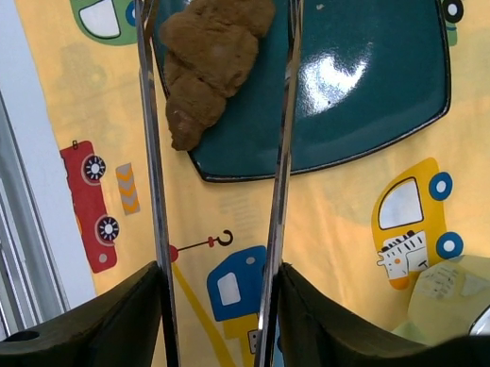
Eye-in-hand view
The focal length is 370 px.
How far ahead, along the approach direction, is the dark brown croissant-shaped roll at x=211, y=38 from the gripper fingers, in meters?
0.148 meters
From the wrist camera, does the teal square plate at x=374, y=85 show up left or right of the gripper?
right
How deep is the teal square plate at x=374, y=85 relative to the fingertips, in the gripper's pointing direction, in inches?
5.7 inches
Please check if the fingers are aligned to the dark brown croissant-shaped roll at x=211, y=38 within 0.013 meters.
no
